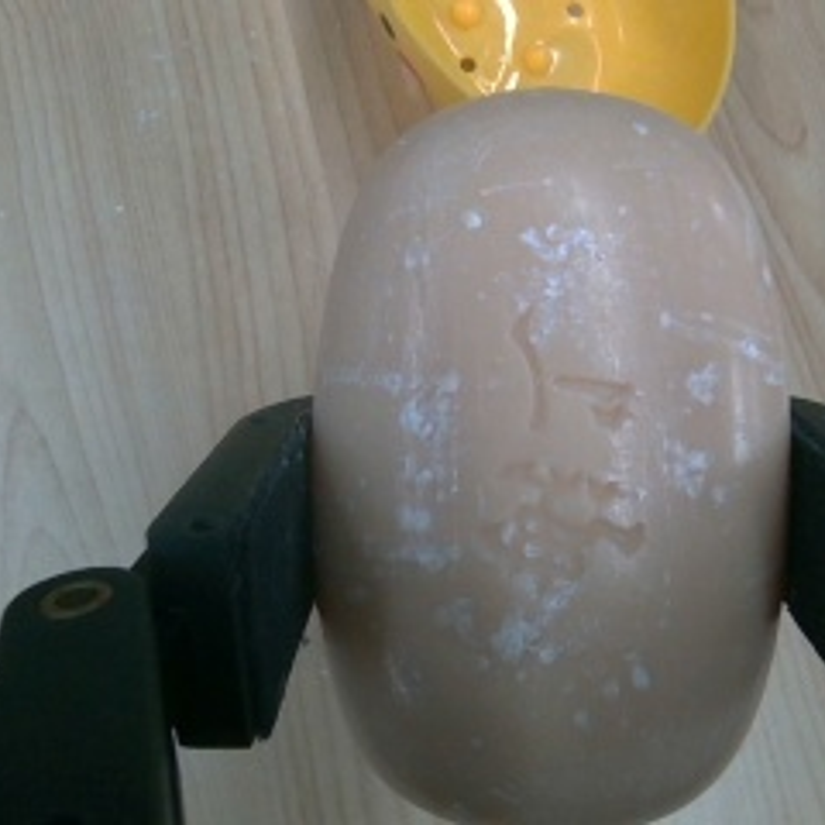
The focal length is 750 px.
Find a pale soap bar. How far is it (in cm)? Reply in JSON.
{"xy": [555, 465], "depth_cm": 6.9}
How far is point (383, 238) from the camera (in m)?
0.07
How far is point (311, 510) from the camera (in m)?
0.08
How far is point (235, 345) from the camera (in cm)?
19.5
